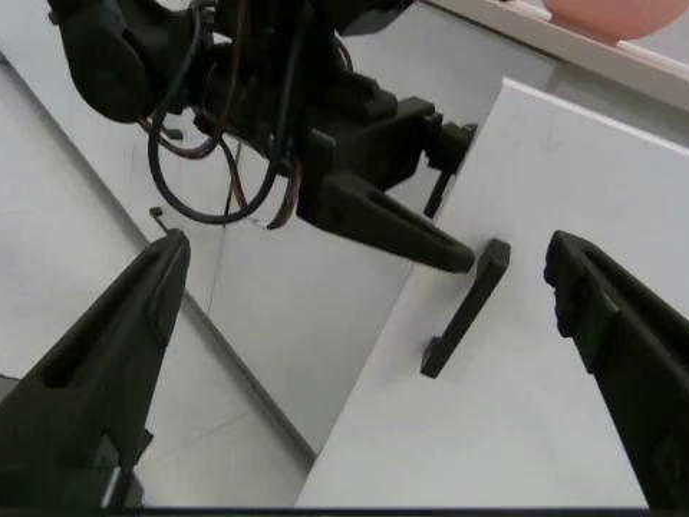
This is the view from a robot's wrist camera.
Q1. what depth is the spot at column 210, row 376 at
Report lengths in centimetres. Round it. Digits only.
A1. 93

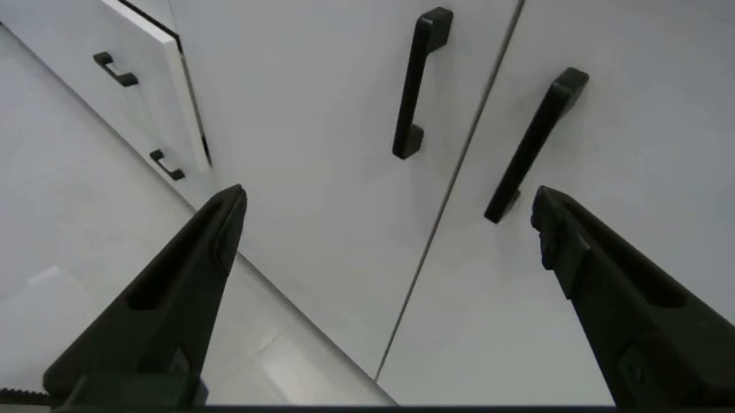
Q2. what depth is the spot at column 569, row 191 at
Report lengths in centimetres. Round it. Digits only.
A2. 21

